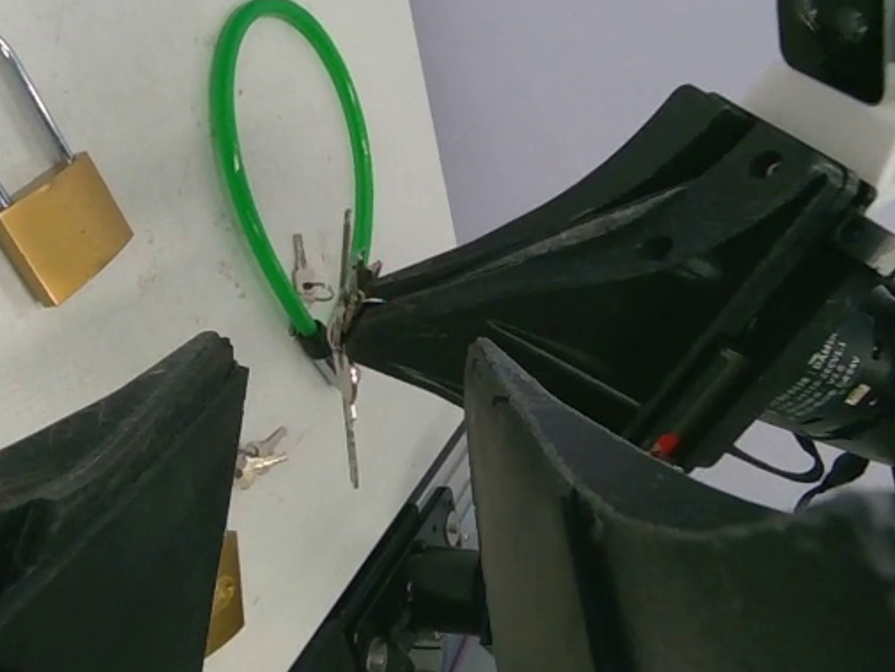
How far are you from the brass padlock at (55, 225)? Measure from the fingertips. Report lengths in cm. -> The brass padlock at (55, 225) is 21 cm away.
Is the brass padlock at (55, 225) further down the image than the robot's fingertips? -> No.
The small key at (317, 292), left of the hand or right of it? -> From what I can see, left.
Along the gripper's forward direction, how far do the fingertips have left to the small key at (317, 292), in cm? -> 23 cm.
